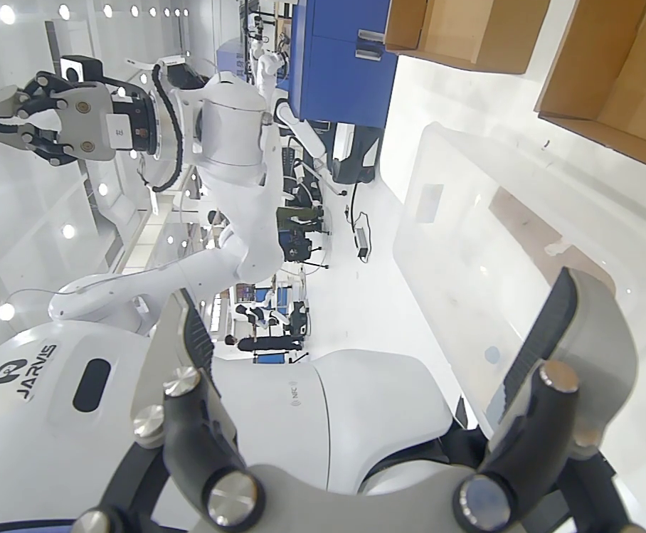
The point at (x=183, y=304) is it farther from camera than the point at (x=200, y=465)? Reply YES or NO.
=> YES
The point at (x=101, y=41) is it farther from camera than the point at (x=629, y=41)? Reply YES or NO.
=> YES
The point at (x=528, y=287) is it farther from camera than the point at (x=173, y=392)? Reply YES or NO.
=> YES
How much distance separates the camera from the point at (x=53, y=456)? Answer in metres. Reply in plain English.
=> The distance from the camera to the point at (x=53, y=456) is 0.305 m.
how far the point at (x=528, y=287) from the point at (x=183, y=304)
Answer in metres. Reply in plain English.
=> The segment joining the point at (x=528, y=287) and the point at (x=183, y=304) has a length of 0.369 m.
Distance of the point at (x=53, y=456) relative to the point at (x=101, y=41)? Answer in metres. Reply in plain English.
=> The direct distance between the point at (x=101, y=41) and the point at (x=53, y=456) works out to 6.172 m.
